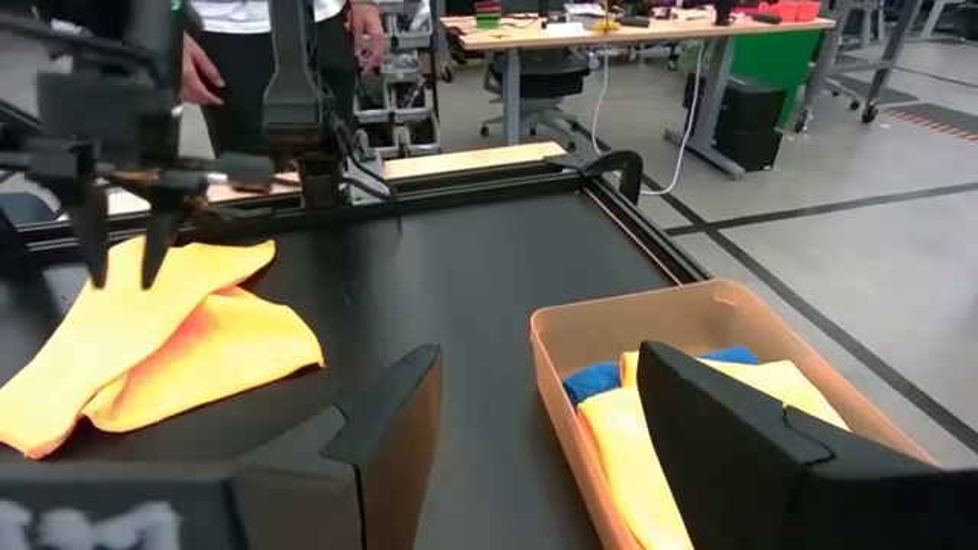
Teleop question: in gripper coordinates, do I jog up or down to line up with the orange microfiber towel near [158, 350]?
down
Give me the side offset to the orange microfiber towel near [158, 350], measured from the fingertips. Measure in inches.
left: 11.9in
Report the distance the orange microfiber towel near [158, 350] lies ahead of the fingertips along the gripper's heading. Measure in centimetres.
28.3cm
